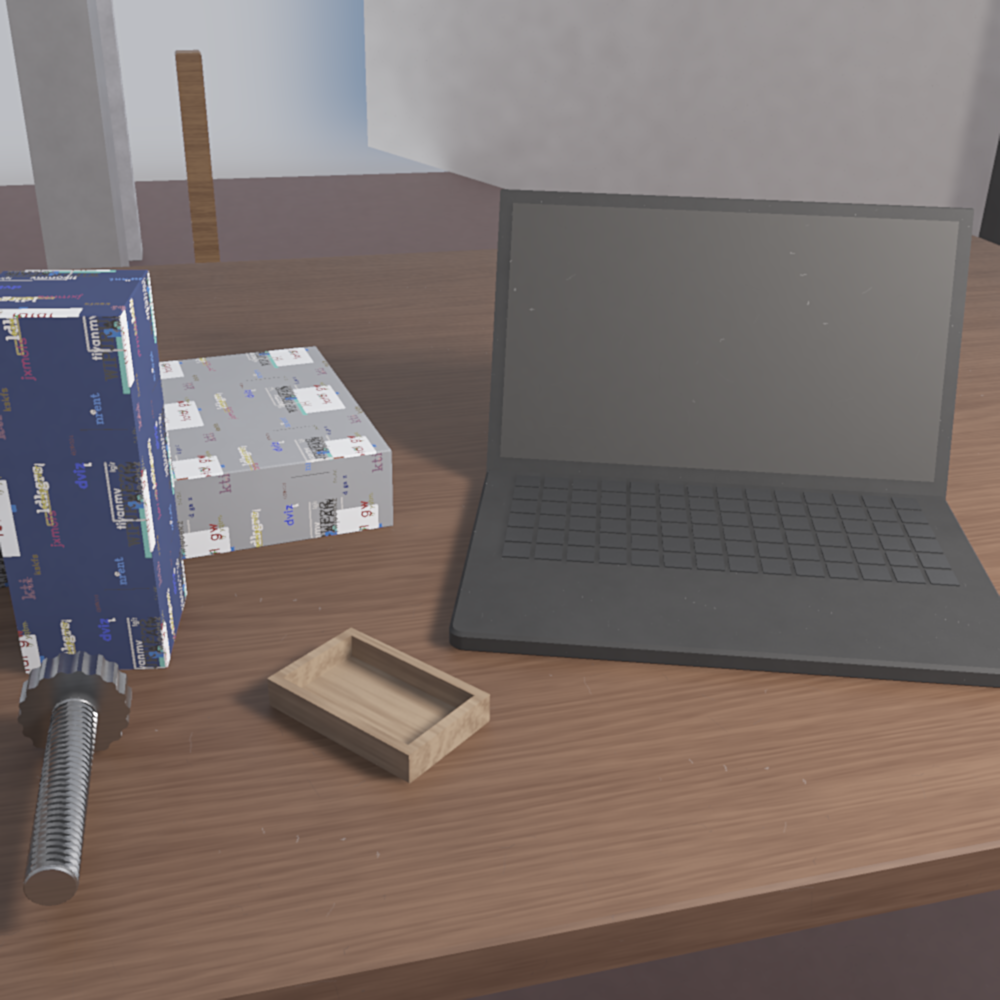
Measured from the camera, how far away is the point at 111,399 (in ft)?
1.732

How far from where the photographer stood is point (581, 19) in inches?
166.96

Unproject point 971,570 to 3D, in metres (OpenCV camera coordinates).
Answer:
(0.277, 0.041, 0.680)

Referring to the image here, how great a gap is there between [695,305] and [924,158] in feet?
9.300

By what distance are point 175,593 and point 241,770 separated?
13.5 centimetres

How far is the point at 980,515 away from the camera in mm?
771

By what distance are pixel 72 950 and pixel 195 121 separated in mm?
1812

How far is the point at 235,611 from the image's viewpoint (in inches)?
25.45

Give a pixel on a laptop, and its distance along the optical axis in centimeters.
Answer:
[727,440], 77.4 centimeters

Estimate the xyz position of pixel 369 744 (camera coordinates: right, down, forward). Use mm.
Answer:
(-60, 112, 530)

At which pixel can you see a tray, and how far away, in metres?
[379,703], 0.569 metres

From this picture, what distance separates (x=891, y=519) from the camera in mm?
734

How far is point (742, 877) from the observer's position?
475mm

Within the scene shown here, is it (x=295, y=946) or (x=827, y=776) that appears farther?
(x=827, y=776)

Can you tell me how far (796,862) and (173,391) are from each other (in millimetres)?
518

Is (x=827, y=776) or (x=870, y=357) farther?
(x=870, y=357)

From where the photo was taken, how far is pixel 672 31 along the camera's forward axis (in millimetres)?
3899

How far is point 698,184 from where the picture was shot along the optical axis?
3.977 metres

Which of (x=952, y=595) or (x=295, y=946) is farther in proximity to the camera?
(x=952, y=595)
